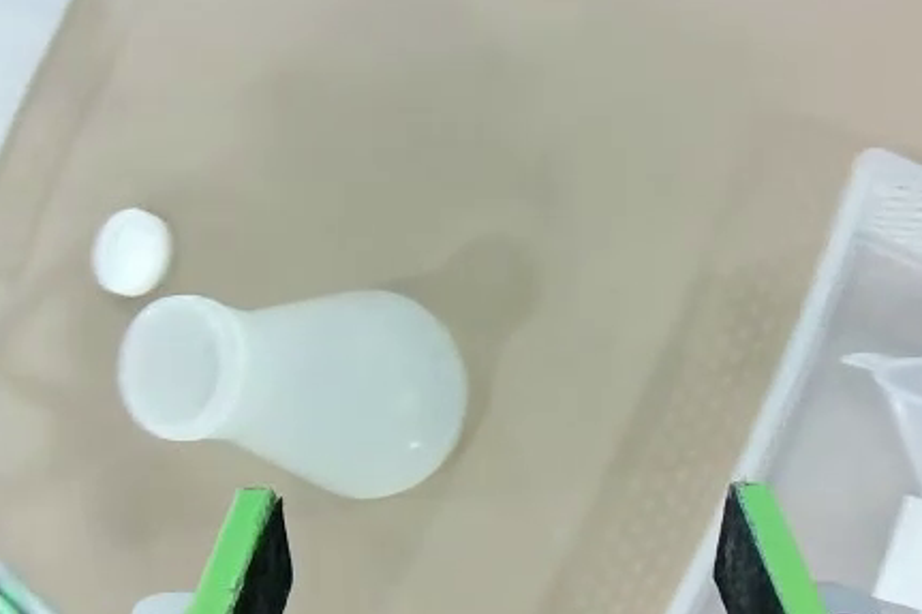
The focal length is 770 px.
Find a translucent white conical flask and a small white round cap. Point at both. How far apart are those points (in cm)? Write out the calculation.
Translucent white conical flask: at (315, 390), depth: about 27.3 cm
Small white round cap: at (133, 249), depth: about 44.8 cm
Gap in the image plane: about 16.9 cm
Depth gap = 44.8 - 27.3 = 17.5 cm
Total distance = sqrt(gap in the image plane^2 + depth gap^2) = sqrt(16.9^2 + 17.5^2) = 24.3 cm
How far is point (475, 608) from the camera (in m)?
0.363
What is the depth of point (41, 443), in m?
0.458
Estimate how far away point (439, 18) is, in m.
0.424
